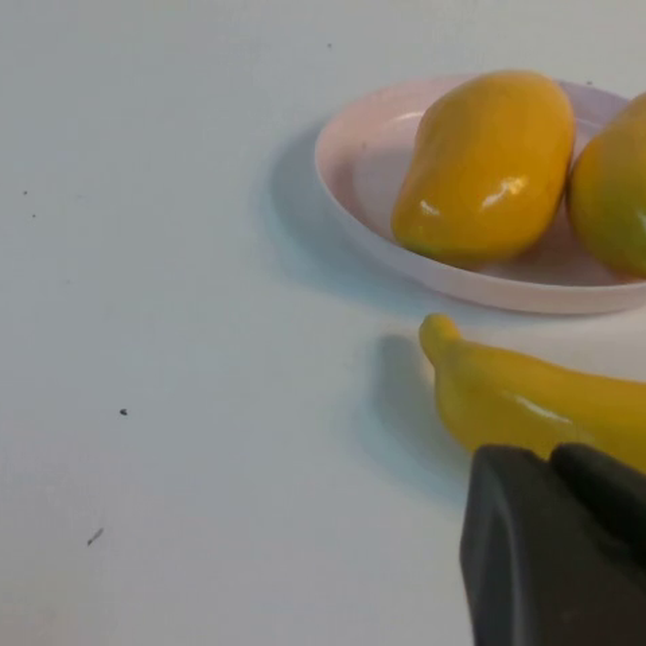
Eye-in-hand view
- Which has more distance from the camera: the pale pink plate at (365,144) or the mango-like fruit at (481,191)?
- the pale pink plate
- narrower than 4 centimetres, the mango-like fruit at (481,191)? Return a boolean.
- false
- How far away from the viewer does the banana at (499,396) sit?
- 24.7 centimetres
